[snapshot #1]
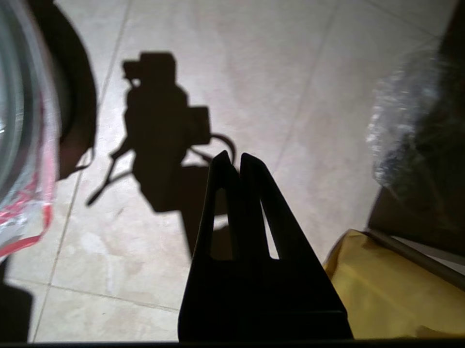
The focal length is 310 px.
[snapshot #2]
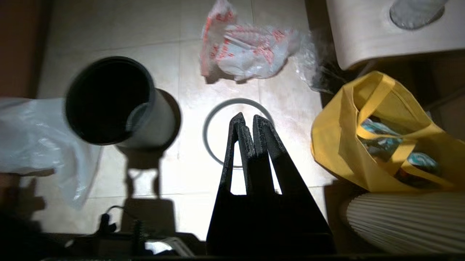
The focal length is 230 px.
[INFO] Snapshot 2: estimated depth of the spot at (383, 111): 53 cm.
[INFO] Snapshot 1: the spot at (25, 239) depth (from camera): 23 cm.
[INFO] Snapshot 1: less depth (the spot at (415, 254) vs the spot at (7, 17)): The spot at (7, 17).
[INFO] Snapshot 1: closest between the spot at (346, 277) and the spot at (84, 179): The spot at (84, 179).
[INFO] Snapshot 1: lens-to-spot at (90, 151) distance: 46 cm.
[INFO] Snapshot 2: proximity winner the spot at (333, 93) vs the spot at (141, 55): The spot at (333, 93).
